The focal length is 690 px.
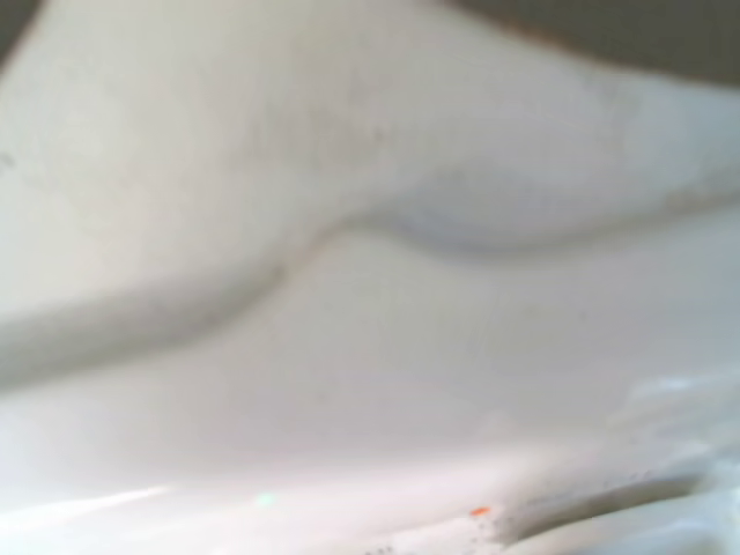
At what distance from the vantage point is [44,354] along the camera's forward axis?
4.06 inches

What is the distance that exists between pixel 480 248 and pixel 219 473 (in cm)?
4.7

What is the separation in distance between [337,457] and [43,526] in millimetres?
40

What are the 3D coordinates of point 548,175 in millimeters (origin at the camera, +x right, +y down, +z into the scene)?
(26, -16, 106)

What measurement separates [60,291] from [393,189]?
52 millimetres

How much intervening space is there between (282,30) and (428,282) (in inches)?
1.86

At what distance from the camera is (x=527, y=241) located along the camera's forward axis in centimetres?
10.1

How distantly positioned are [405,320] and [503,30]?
0.05 meters

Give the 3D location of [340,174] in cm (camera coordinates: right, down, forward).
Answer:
(-0.6, -1.7, 10.6)

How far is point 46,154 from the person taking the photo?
107mm

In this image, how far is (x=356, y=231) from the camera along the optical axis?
0.314 ft

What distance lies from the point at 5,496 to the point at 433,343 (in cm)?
6.0

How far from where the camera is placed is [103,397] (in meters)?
0.09

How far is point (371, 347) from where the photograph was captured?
3.62 inches

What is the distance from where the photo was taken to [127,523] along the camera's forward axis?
0.09 meters

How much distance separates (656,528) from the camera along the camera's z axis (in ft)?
0.41

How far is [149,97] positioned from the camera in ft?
0.35

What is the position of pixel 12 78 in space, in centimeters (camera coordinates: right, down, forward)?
(-5.7, -3.1, 10.8)
